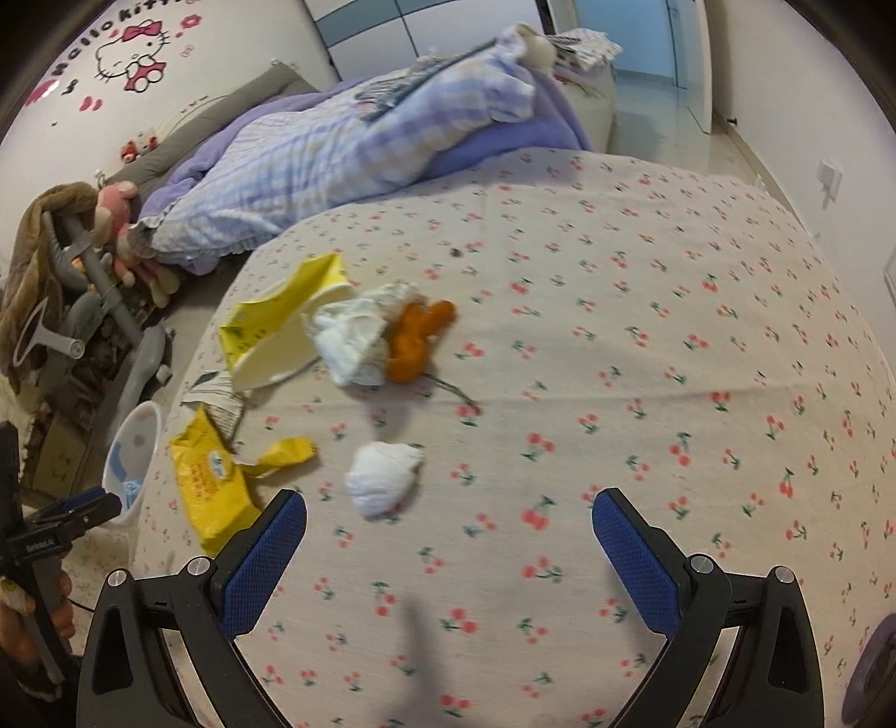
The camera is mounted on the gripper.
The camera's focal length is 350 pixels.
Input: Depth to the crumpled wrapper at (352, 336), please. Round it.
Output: ~0.18 m
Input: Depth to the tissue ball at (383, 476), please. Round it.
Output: ~0.17 m
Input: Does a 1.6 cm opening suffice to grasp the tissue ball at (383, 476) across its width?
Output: Nope
